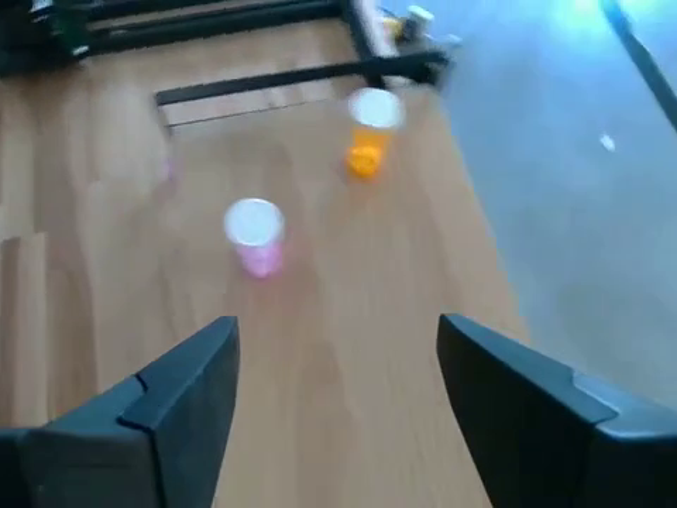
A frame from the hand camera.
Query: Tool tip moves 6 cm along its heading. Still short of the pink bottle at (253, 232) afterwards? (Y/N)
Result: Y.
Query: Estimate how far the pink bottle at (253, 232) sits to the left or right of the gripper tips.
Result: Left by 0.036 m.
